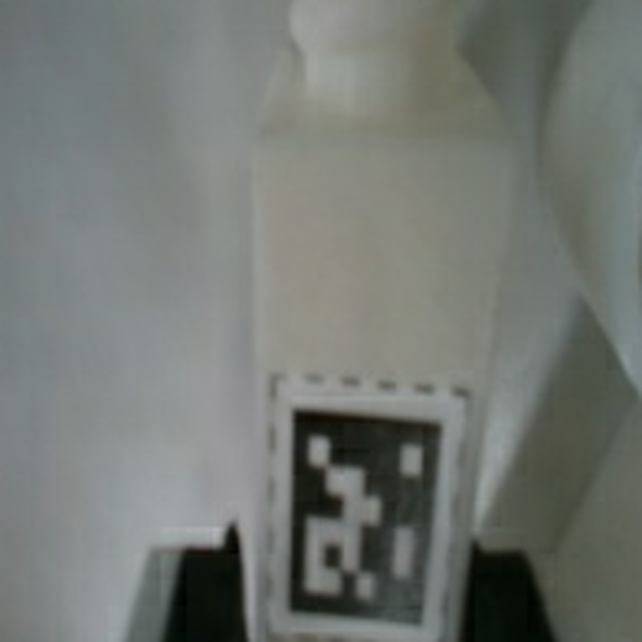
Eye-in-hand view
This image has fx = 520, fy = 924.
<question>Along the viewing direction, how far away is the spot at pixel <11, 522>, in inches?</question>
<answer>About 4.6 inches from the camera.</answer>
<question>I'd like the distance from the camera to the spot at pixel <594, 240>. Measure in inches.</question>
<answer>Estimated at 2.9 inches.</answer>
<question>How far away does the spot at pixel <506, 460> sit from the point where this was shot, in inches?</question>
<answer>It's 4.2 inches away.</answer>
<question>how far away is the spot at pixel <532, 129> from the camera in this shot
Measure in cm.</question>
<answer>About 9.1 centimeters from the camera.</answer>
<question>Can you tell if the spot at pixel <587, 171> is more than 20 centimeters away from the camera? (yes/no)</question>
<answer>no</answer>
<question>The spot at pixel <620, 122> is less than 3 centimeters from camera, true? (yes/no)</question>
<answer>no</answer>
